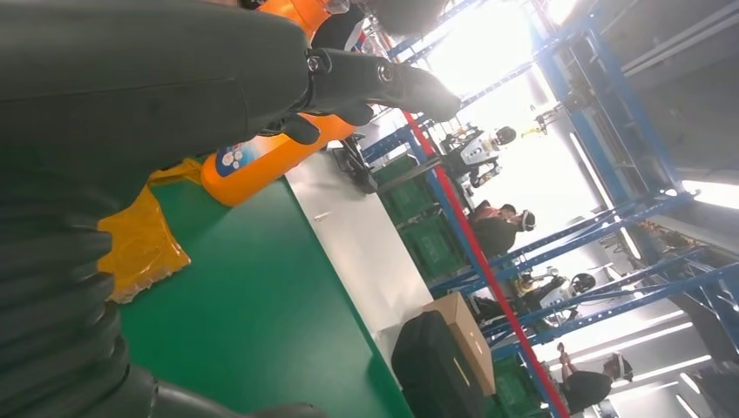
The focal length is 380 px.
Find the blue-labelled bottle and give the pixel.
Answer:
[261,161]

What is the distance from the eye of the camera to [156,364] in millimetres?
351
